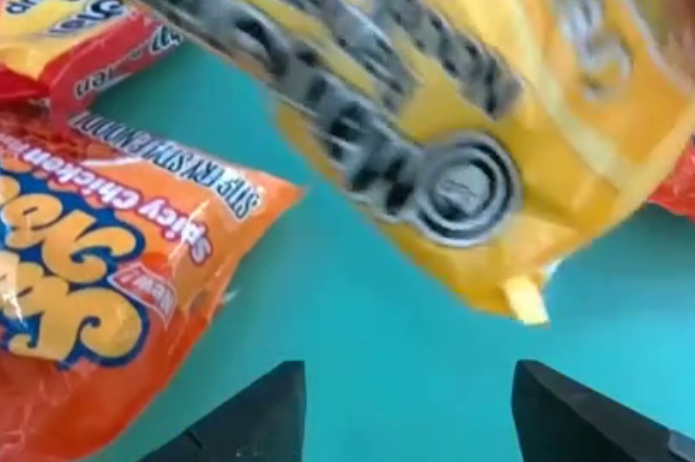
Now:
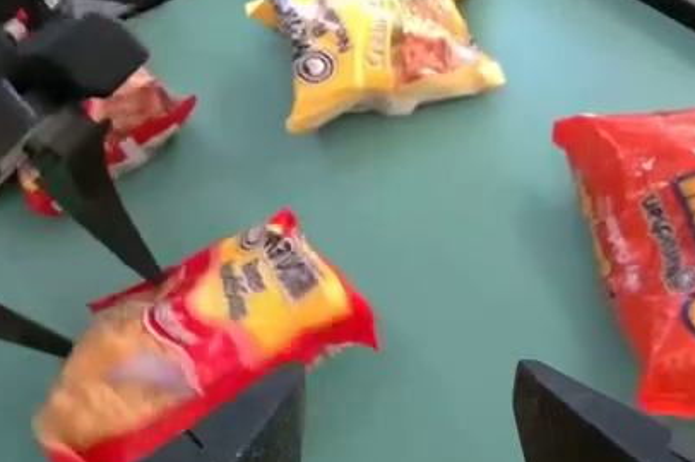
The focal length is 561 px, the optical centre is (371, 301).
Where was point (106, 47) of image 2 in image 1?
out of view
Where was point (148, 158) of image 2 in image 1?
out of view
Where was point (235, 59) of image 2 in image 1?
out of view
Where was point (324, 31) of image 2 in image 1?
out of view
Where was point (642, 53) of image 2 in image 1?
out of view
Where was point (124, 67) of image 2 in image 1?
out of view
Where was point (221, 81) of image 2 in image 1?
out of view
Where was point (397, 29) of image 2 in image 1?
out of view
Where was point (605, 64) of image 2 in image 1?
out of view
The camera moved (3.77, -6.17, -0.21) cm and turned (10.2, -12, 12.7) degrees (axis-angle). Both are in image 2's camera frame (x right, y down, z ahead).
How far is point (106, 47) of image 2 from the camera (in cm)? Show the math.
In image 1: out of view, so can't triangulate
Depth ≈ 22.4 cm
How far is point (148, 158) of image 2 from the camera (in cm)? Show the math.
In image 1: out of view, so can't triangulate
Depth ≈ 35.9 cm
